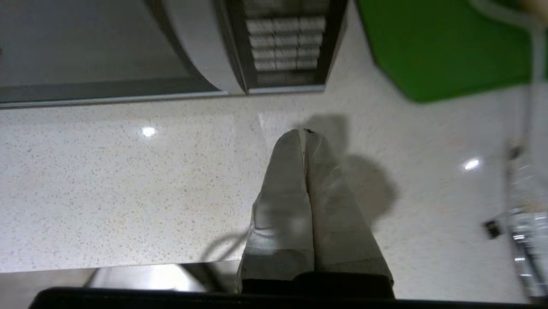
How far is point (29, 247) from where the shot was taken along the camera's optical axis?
1.130ft

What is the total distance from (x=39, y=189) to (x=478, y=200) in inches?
22.36

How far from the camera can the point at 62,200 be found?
1.162 feet

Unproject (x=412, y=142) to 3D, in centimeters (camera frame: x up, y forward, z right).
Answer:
(1.6, 36.6, 18.3)

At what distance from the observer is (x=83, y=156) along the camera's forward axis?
0.36 m

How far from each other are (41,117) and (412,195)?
0.51 meters

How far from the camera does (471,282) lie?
12.89 inches

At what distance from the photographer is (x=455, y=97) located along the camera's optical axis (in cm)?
37.6

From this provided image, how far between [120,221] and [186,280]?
0.11 meters

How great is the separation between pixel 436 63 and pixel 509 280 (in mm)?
292

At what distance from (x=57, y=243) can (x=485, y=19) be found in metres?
0.67

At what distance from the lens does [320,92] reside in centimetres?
37.4

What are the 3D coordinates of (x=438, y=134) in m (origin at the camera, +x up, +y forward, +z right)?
(0.026, 0.366, 0.217)

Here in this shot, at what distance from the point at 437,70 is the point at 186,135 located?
361mm

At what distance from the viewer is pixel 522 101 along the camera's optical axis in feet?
1.19

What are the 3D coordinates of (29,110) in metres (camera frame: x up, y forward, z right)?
(0.061, 0.385, -0.347)

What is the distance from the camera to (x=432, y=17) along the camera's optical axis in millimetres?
414

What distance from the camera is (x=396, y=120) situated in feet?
1.22
